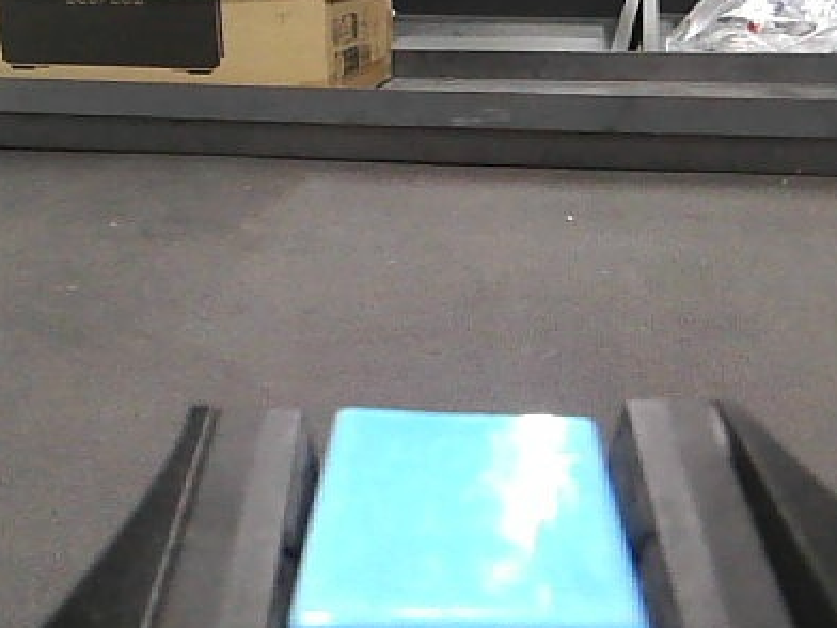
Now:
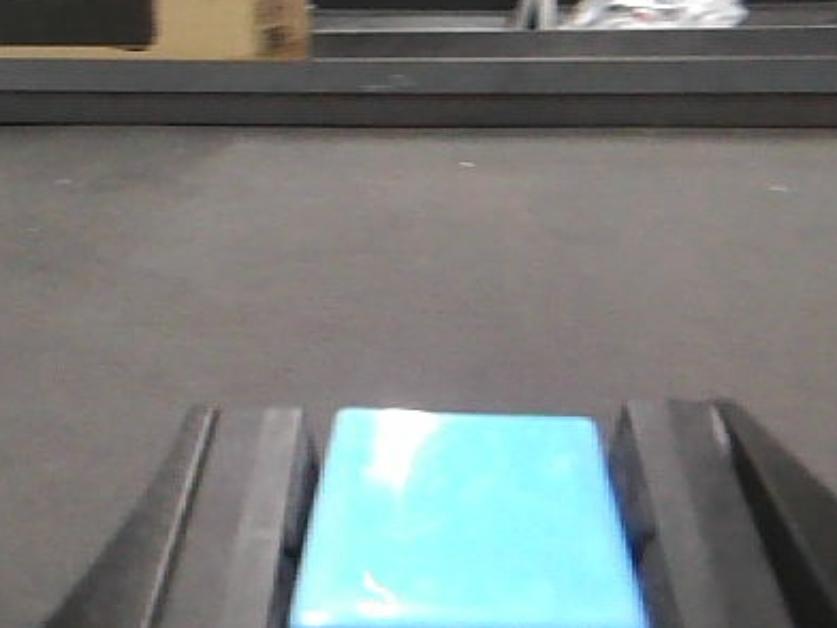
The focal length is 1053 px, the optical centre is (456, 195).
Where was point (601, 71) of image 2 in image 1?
[725, 108]
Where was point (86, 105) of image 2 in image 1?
[144, 132]
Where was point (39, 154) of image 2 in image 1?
[90, 188]
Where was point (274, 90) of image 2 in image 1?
[349, 121]
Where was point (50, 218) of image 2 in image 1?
[93, 270]
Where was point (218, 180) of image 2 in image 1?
[284, 226]
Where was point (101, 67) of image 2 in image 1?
[160, 90]
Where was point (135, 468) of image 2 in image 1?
hidden
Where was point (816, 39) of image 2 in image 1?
out of view
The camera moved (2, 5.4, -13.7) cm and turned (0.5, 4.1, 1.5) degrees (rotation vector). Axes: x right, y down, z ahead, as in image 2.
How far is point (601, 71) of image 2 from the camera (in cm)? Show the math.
Match in image 1: (725, 108)
Lens distortion: small
Corrected for the turn = (725, 108) rotated by (-0.5, -4.1, -1.5) degrees = (644, 113)
Disparity in x = 644 - 601 = 43 px
Pixels from centre = 644 - 456 = 188 px
Depth = (focal length * move right - pixels from centre * move ahead) / disparity = (1053 * 2 - 188 * (-13.7)) / 43 = (2106 - (-2575.6)) / 43 = 4681.6 / 43 = 108.9 cm
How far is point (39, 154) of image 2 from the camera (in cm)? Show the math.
Match in image 1: (90, 188)
Lens distortion: small
Corrected for the turn = (90, 188) rotated by (-0.5, -4.1, -1.5) degrees = (3, 208)
Disparity in y = 208 - 154 = 54 px
Pixels from centre = 208 - 195 = 13 px
Depth = (focal length * move down - pixels from centre * move ahead) / disparity = (1053 * 5.4 - 13 * (-13.7)) / 54 = (5686.2 - (-178.1)) / 54 = 5864.3 / 54 = 108.6 cm
